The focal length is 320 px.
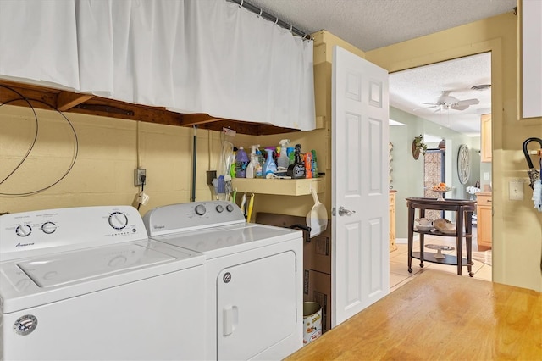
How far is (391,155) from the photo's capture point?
5684 mm

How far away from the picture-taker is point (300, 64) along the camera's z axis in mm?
2338

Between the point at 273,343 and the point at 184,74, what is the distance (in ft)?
4.79

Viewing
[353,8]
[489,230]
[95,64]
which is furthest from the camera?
[489,230]

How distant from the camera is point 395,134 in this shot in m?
5.68

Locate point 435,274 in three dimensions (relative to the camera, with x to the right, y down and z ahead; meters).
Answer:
(0.64, 0.36, 1.25)

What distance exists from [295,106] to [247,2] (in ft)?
2.36

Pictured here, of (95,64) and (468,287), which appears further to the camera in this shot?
(95,64)

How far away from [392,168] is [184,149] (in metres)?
4.42

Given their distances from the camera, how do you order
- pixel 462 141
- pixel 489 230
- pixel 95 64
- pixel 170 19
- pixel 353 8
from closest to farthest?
pixel 95 64 → pixel 170 19 → pixel 353 8 → pixel 489 230 → pixel 462 141

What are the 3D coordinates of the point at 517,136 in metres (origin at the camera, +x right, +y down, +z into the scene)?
(1.61, -0.28, 2.11)

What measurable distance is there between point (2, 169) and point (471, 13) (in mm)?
2882

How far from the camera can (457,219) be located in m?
3.62

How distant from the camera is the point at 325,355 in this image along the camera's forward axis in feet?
2.42

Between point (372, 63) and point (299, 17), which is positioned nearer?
point (299, 17)

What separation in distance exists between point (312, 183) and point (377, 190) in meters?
0.61

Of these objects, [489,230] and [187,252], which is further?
[489,230]

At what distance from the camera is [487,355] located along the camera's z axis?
726 millimetres

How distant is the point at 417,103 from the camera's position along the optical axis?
4898mm

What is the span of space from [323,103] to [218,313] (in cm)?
169

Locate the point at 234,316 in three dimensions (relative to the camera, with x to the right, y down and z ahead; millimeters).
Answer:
(-165, 608, 1449)

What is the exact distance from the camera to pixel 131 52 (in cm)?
151

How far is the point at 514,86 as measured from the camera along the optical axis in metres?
2.12
